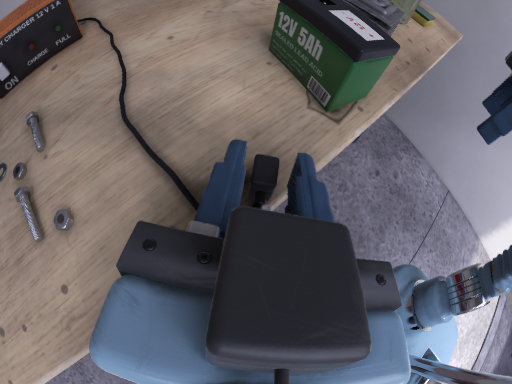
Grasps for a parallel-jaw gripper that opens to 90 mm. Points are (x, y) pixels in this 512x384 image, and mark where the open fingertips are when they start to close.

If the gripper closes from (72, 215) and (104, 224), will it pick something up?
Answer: No

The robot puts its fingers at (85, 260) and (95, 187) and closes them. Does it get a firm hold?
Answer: No

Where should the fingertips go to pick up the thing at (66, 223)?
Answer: [[58, 243], [73, 199]]

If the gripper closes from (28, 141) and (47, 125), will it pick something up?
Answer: Yes

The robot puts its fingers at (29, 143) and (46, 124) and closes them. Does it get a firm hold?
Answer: Yes

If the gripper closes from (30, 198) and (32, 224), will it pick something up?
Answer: No

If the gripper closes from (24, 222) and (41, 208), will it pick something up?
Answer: Yes

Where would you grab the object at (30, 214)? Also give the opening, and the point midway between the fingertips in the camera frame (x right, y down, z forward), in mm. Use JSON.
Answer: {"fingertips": [[22, 223], [42, 206]], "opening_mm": 31, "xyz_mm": [-208, 22, 149]}

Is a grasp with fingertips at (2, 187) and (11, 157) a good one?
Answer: No

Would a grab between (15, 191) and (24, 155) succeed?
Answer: Yes

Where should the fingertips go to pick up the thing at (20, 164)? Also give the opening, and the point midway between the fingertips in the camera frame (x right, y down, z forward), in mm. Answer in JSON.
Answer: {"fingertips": [[13, 189], [30, 155]], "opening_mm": 41, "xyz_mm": [-249, -20, 161]}

